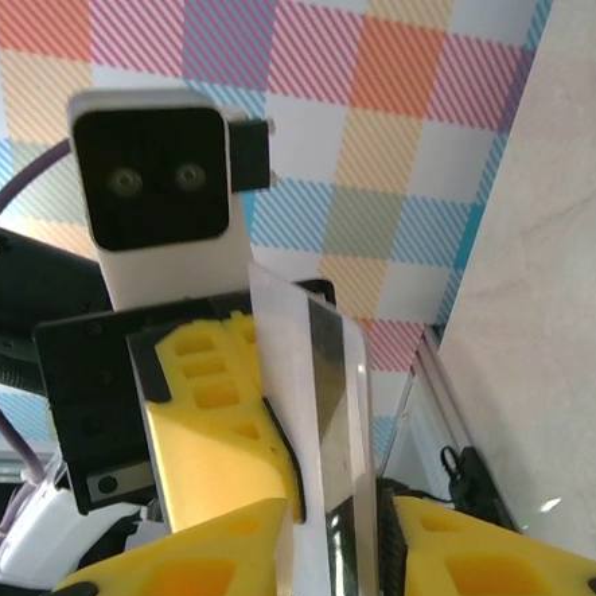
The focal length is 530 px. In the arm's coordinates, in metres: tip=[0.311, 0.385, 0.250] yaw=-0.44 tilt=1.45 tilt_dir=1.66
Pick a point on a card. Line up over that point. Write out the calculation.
Card: pixel (322, 392)
Where the gripper would land: (338, 524)
Offset right in the image ≈ 0.020 m (measured parallel to the ground, though from here the point appears left of the landing spot)
Offset up in the image ≈ 0.016 m
Image right, in the arm's axes = (cos(yaw), sin(yaw)) = (cos(-0.44), sin(-0.44)) = (0.905, -0.426)
Image up, in the arm's axes = (-sin(yaw), cos(yaw)) = (0.426, 0.905)
Move = offset right * image right + offset up * image up = 0.020 * (0.905, -0.426) + 0.016 * (0.426, 0.905) = (0.025, 0.006) m
Goal = tip + move = (0.311, 0.385) + (0.025, 0.006) = (0.336, 0.391) m
Length of the move = sqrt(0.025^2 + 0.006^2) = 0.026 m
Lined up before moving (within 0.02 m)? 0.026 >= 0.02, so no
